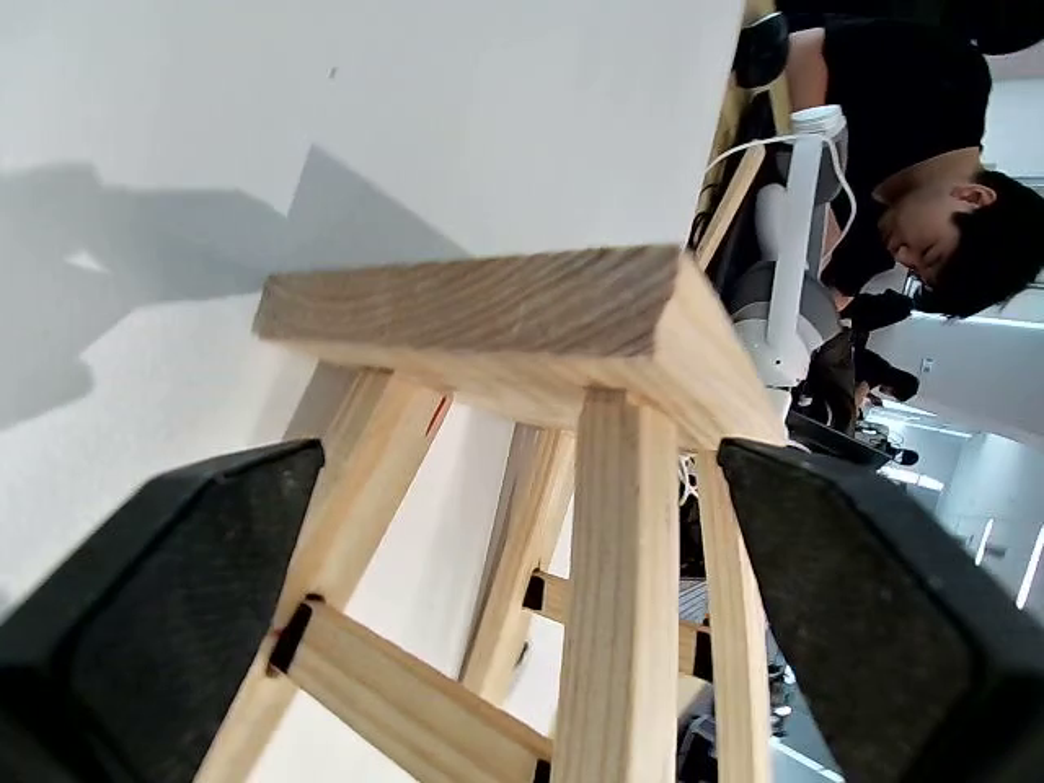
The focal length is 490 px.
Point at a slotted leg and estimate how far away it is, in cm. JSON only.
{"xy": [617, 702], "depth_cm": 9.4}
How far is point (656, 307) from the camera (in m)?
0.086
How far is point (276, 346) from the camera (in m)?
0.176
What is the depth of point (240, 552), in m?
0.073
